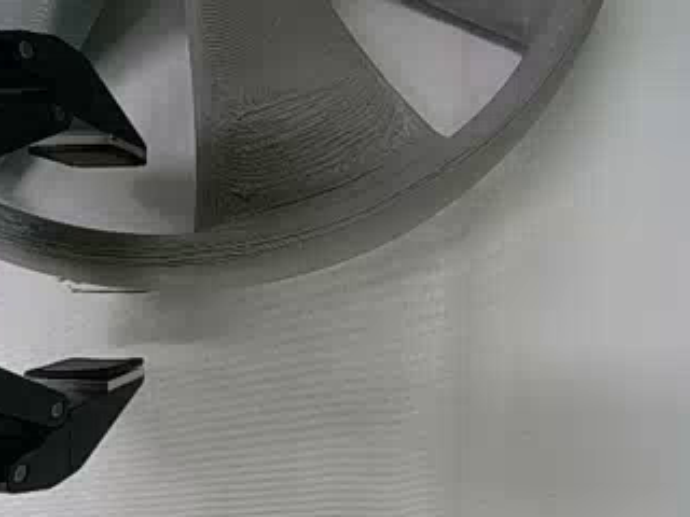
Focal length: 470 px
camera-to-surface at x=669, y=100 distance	7.7 inches
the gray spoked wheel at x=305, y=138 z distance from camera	7.3 inches
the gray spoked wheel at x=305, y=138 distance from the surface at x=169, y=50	2.7 inches
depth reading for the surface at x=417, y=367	7.0 inches
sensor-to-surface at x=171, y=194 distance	7.2 inches
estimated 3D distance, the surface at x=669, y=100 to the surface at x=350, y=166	5.5 inches
